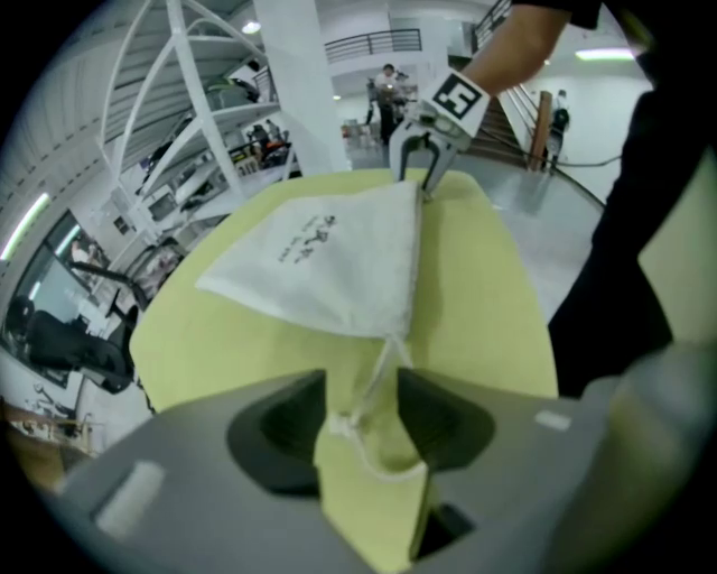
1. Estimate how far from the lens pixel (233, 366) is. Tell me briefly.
From where the picture was taken, pixel (233, 366) is about 0.133 m away.
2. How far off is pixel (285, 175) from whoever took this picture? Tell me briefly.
Pixel (285, 175) is at a depth of 0.830 m.
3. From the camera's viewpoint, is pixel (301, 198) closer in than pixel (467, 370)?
nope
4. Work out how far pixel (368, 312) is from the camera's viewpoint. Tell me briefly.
Looking through the camera, pixel (368, 312) is about 0.137 m away.
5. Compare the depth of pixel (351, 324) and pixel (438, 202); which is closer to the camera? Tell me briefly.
From the camera's viewpoint, the closer of pixel (351, 324) and pixel (438, 202) is pixel (351, 324).
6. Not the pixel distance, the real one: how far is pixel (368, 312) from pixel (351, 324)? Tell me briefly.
The estimated distance from pixel (351, 324) to pixel (368, 312) is 0.017 m.
